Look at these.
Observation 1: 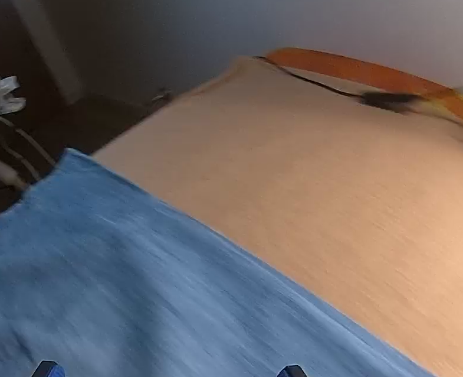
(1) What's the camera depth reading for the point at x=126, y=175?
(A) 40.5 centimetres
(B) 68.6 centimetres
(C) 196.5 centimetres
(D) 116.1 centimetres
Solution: (A)
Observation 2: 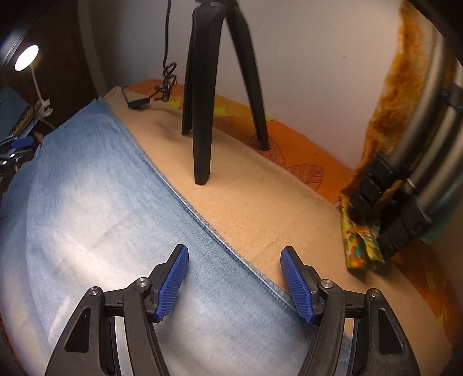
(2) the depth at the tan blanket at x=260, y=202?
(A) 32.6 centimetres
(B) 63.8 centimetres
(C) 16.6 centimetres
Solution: (C)
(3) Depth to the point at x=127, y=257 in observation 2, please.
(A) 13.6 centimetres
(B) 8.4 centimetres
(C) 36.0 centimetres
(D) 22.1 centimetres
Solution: (A)
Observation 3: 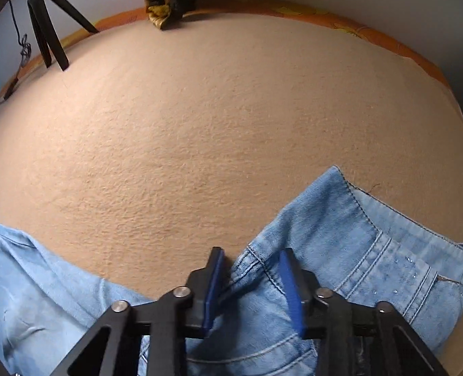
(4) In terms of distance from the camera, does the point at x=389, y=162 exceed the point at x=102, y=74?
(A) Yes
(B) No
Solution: (B)
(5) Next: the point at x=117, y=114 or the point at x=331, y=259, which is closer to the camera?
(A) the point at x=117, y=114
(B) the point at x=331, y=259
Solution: (B)
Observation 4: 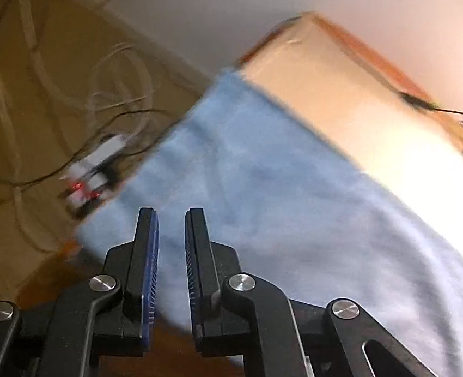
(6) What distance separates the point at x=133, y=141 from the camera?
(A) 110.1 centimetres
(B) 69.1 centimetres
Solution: (B)
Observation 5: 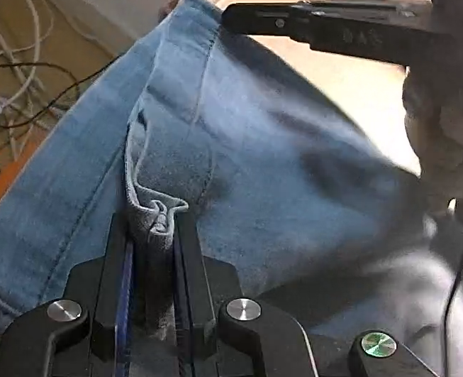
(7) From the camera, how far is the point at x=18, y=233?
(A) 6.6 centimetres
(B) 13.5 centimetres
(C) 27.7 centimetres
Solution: (B)
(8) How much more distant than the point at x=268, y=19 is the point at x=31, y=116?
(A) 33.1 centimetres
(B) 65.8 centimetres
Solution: (A)
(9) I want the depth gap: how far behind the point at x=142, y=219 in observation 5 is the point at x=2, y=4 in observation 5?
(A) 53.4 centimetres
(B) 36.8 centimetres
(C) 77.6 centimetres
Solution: (A)
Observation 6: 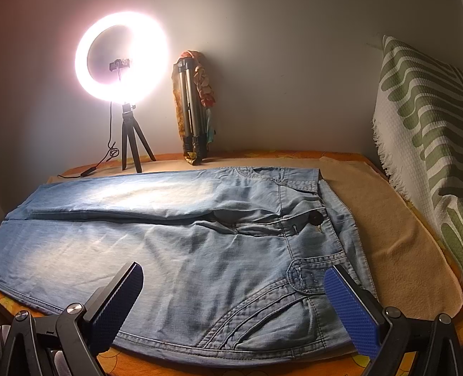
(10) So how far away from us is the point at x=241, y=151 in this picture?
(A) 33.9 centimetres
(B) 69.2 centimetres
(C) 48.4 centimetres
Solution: (B)
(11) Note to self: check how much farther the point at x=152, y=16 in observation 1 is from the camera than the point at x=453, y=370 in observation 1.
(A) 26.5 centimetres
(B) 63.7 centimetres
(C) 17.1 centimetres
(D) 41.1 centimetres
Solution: (B)
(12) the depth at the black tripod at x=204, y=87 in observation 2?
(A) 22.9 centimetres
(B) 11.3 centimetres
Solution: (B)
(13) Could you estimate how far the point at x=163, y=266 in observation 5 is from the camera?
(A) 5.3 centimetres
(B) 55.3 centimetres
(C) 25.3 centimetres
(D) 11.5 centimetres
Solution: (D)
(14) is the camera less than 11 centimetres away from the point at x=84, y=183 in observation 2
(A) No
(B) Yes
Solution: (A)
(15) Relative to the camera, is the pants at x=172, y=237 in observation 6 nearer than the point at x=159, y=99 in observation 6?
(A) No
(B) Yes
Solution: (B)
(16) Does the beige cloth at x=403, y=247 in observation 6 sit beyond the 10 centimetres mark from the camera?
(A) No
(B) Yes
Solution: (B)
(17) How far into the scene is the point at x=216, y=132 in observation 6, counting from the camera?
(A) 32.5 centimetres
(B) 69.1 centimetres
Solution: (B)
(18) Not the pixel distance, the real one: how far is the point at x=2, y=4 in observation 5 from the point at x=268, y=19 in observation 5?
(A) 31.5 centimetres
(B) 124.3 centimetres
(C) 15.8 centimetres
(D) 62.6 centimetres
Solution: (D)
